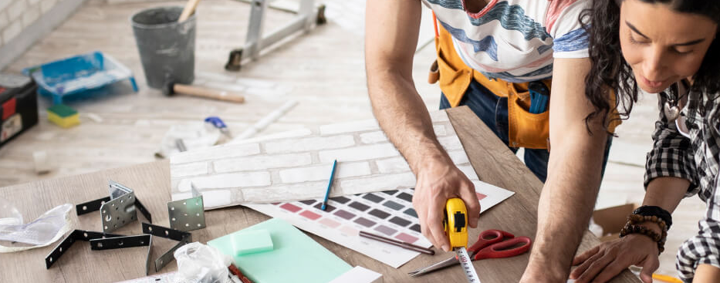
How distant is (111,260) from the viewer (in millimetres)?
1530

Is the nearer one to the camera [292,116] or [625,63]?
[625,63]

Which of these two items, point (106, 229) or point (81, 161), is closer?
point (106, 229)

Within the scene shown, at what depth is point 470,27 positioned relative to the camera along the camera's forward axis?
6.04 feet

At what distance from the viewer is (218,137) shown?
11.9ft

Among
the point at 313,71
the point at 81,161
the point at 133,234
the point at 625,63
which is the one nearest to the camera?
the point at 625,63

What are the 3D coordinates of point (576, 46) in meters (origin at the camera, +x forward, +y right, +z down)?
(1.58, 0.35, -0.15)

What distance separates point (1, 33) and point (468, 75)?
110 inches

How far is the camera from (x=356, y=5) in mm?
4850

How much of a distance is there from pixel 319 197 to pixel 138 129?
88.4 inches

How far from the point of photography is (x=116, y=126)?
380cm

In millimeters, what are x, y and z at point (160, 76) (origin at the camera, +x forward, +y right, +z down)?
(4028, -792, -261)

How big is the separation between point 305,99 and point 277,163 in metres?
2.19

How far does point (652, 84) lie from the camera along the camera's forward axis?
1187 millimetres

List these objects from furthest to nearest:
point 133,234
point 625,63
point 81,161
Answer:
point 81,161 > point 133,234 > point 625,63

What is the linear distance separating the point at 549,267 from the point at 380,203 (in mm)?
365

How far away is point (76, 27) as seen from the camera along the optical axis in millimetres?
4733

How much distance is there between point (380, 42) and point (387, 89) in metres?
0.12

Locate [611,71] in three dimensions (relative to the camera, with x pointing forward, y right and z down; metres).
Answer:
(1.35, 0.35, -0.10)

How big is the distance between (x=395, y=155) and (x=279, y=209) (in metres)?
0.26

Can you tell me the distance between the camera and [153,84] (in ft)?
13.3

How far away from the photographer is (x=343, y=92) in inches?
157

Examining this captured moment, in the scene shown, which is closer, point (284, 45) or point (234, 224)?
point (234, 224)
